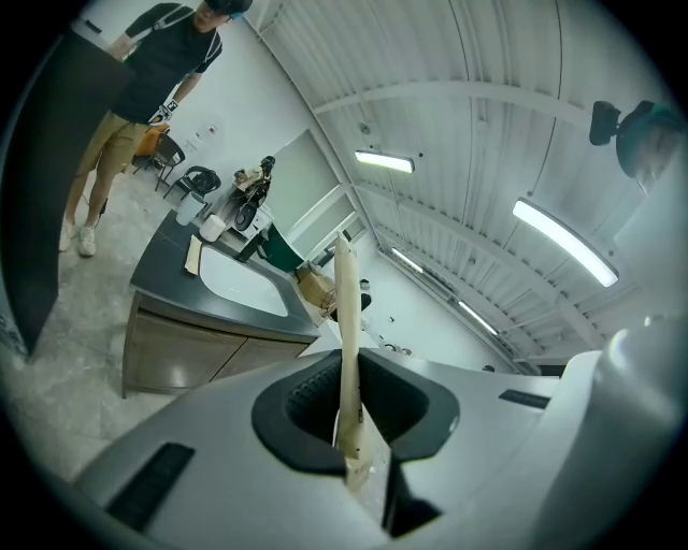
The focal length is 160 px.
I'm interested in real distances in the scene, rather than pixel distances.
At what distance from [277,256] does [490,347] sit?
619.4cm

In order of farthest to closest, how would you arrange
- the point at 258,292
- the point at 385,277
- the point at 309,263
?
the point at 385,277 → the point at 309,263 → the point at 258,292

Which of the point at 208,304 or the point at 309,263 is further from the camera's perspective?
the point at 309,263

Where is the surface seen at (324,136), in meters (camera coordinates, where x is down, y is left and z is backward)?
(-2.833, 0.457, -2.821)

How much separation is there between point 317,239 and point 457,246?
345.6 centimetres

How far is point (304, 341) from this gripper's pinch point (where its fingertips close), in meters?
0.731

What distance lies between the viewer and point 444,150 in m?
1.447

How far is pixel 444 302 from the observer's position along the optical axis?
175.98 inches

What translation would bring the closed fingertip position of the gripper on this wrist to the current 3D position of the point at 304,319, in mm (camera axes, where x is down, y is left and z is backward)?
(206, 230, -734)

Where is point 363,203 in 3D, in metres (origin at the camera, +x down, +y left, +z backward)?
(-1.881, -0.495, -4.267)

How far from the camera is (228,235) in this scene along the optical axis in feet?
8.015

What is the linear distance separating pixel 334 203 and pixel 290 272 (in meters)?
2.133

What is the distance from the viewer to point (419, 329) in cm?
468.2

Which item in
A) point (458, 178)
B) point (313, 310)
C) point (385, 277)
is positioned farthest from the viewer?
point (385, 277)

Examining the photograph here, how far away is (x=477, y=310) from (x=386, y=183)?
388.2 cm

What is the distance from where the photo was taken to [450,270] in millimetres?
3494

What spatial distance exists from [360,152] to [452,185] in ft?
4.825

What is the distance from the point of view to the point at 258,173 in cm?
197.1

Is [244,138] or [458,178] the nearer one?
[458,178]

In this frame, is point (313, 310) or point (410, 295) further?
point (410, 295)

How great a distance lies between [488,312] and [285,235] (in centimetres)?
508.9

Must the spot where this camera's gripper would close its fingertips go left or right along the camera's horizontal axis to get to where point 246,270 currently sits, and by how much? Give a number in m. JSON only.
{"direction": "left", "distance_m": 0.491}

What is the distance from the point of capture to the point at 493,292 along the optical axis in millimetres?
2573

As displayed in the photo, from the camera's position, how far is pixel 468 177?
147.8 cm

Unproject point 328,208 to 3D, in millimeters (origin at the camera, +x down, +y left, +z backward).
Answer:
(-1657, 460, -4106)

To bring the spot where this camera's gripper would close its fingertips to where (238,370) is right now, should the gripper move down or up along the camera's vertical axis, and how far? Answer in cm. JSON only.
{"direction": "down", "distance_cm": 38.8}

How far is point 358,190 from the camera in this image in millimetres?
3899
